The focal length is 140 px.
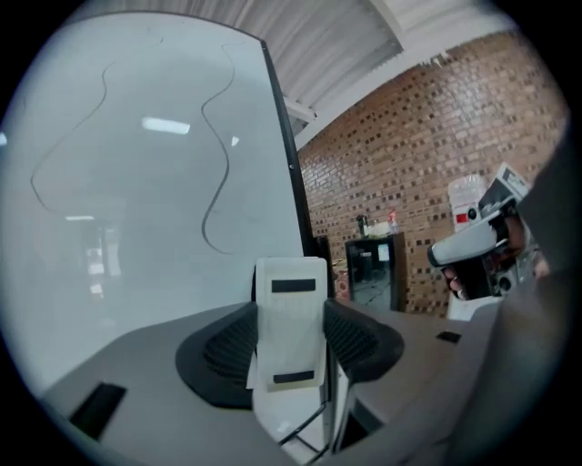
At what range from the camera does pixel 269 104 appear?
0.525 ft

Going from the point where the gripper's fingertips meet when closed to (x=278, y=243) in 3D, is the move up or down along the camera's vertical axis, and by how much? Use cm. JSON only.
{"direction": "up", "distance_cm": 4.1}

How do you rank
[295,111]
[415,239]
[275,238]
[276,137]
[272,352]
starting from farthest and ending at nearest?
[295,111] → [415,239] → [276,137] → [275,238] → [272,352]

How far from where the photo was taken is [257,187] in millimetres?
128

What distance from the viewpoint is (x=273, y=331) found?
0.294 feet

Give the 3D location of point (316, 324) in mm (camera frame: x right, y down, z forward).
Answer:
(19, 72, 91)

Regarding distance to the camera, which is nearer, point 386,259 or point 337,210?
point 386,259

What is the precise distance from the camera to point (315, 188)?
6.089 feet

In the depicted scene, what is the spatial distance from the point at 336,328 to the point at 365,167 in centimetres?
154.9

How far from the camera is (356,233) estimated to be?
4.548 feet

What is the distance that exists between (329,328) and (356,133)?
1.766m

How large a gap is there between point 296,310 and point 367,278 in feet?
3.484

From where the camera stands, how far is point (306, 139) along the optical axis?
1.872 metres

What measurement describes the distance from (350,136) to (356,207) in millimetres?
827

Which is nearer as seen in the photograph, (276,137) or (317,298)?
(317,298)

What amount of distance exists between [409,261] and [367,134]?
1.310 meters

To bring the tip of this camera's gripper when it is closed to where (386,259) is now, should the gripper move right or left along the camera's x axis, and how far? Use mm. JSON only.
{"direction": "right", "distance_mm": 643}

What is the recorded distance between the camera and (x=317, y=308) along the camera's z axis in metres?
0.091

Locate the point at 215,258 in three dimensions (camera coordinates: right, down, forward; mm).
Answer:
(-56, 21, 94)

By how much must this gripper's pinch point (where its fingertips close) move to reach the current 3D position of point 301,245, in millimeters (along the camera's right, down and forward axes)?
(4, -37, 44)

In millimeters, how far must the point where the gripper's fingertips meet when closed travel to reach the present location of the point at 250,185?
107

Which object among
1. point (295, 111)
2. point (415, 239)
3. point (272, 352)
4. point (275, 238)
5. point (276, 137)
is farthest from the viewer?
point (295, 111)

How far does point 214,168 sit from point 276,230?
8.1 cm

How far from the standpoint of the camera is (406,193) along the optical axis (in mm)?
961

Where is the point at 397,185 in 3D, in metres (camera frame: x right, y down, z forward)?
(0.953, -0.403, 1.008)

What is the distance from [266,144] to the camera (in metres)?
0.144

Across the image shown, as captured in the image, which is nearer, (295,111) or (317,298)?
(317,298)
